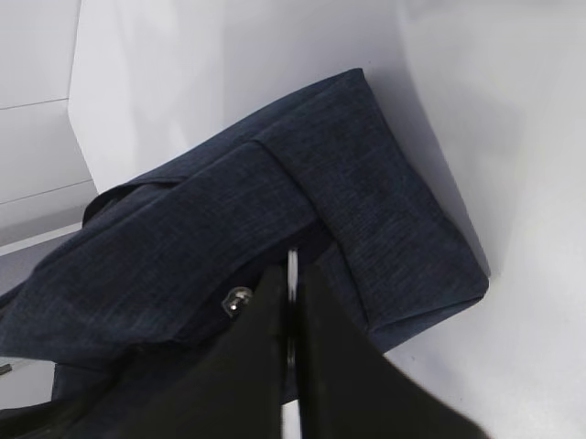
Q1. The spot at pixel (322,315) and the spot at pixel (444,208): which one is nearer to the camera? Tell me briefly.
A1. The spot at pixel (322,315), by the look of it.

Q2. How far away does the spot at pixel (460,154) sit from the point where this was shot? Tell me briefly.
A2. Somewhere near 21.3 centimeters.

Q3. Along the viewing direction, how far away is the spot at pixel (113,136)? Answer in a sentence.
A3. I'd estimate 64.8 centimeters.

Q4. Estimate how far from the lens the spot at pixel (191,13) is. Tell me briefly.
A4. Estimated at 36.5 centimeters.

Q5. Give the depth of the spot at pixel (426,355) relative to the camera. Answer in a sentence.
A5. That's 27.5 centimeters.

